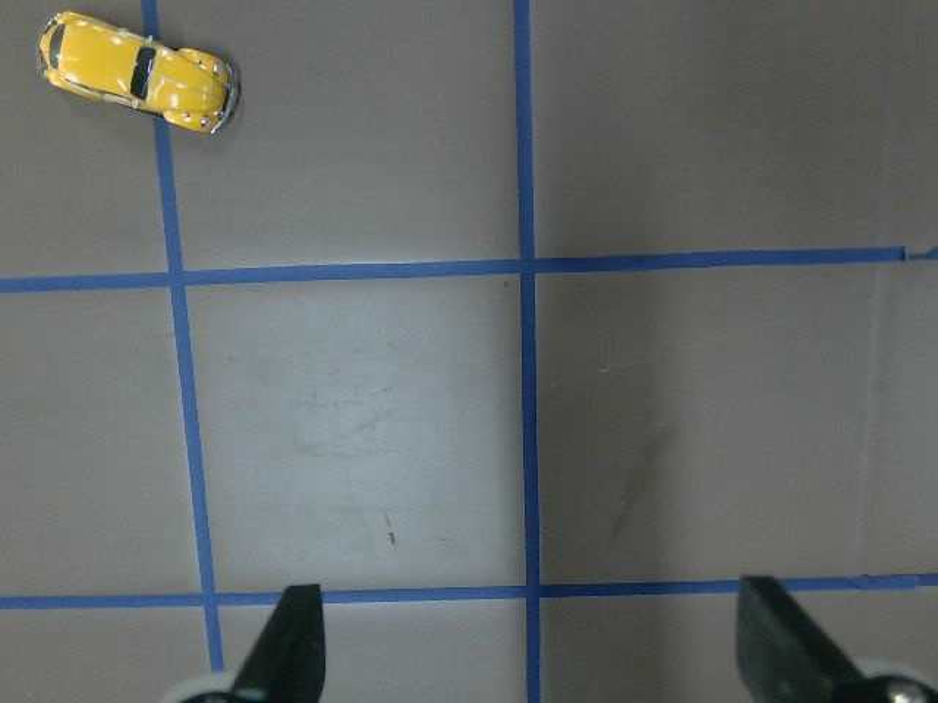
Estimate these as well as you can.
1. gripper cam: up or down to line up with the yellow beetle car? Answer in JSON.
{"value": "up"}
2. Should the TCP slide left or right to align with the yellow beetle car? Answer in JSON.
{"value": "left"}
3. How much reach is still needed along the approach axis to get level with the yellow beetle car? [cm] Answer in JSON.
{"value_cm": 27.6}
